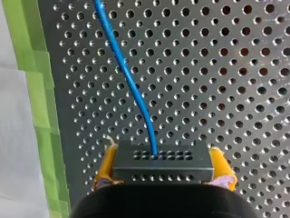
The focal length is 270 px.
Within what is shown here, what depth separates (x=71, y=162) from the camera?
406mm

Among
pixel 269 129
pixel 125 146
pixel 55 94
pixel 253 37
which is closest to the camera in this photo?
pixel 125 146

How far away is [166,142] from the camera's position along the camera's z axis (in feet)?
1.132

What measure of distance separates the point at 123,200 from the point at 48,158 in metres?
0.362

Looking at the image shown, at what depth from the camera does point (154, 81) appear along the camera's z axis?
1.045ft

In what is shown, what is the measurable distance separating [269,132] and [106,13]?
22.4 centimetres

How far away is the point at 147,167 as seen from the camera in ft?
0.381

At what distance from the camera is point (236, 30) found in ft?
0.891

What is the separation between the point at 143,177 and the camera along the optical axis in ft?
0.389

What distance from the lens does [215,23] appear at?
0.911 ft

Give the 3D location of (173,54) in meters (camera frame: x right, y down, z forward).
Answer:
(0.031, -0.060, 0.300)

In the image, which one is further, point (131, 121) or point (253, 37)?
point (131, 121)

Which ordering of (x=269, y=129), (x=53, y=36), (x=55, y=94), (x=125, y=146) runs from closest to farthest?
(x=125, y=146)
(x=269, y=129)
(x=53, y=36)
(x=55, y=94)

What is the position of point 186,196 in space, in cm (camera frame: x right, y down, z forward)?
(1.3, 2.8, 8.6)

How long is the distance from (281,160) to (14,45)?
0.355 metres

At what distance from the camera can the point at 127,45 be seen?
314 millimetres

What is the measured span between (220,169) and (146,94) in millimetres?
217

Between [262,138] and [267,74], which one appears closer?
[267,74]

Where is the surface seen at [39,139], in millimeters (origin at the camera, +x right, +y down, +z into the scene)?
(-155, 45, 409)

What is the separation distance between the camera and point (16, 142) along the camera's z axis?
0.432 meters

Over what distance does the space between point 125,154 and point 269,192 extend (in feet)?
0.871

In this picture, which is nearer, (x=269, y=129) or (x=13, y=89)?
(x=269, y=129)

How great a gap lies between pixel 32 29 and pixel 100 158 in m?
0.186
